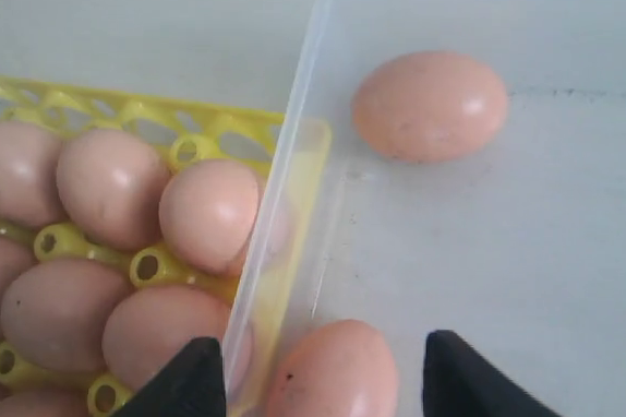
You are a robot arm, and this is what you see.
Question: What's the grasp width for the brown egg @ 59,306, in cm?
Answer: 3cm.

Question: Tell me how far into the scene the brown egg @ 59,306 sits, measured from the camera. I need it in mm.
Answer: 177mm.

